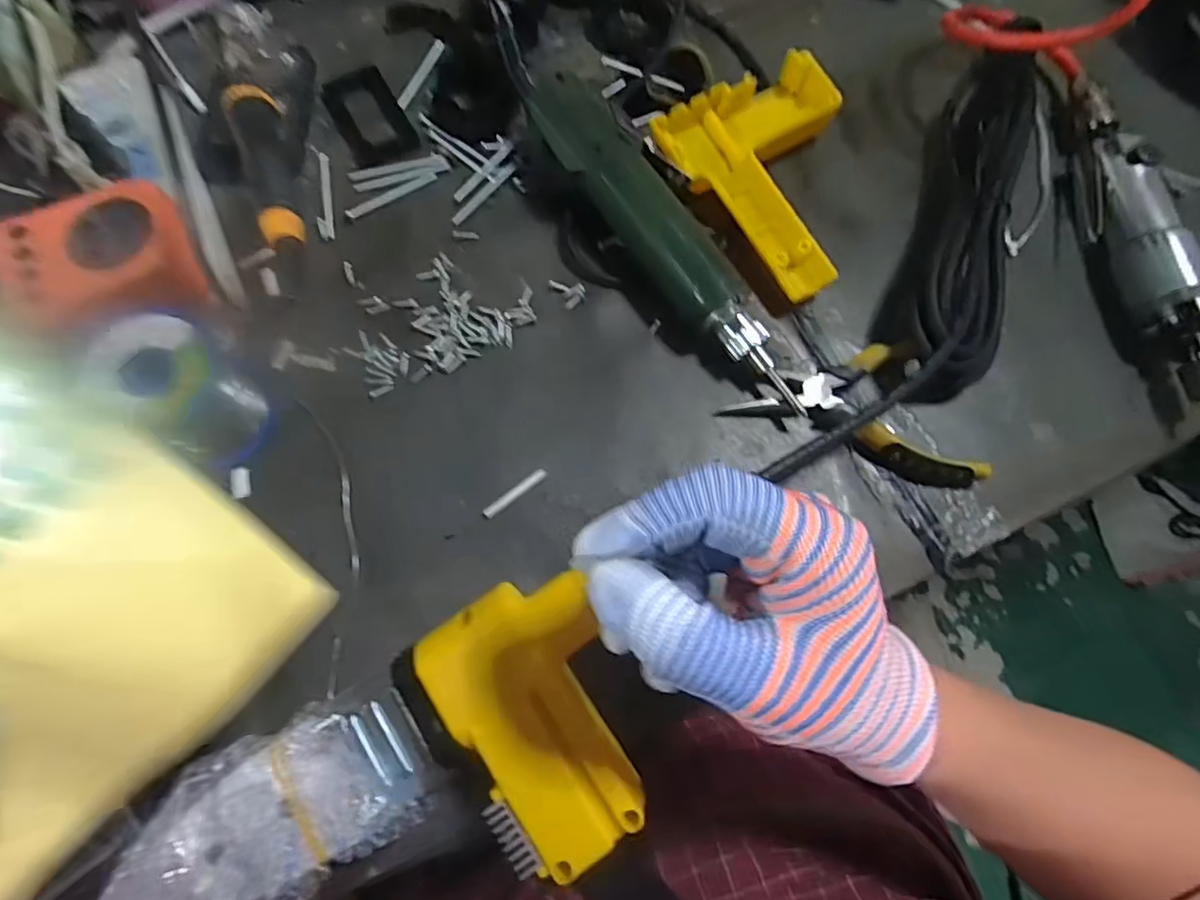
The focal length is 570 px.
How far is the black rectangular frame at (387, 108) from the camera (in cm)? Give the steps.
Opposite edges: (344, 73), (393, 160)
Actual size ≈ 6.9 cm
Size in pixels = √((393 - 344)² + (160 - 73)²) = 100 px
Distance from the camera = focal length · actual size / size in pixels = 570 · 6.9 / 100 = 39.3 cm
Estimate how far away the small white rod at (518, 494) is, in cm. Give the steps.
Opposite edges: (483, 517), (545, 470)
Actual size ≈ 4.4 cm
Size in pixels = √((545 - 483)² + (517 - 470)²) = 78 px
Distance from the camera = focal length · actual size / size in pixels = 570 · 4.4 / 78 = 32.2 cm
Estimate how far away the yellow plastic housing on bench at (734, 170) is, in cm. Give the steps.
Opposite edges: (696, 94), (835, 280)
Actual size ≈ 15.0 cm
Size in pixels = √((835 - 696)² + (280 - 94)²) = 232 px
Distance from the camera = focal length · actual size / size in pixels = 570 · 15.0 / 232 = 36.9 cm
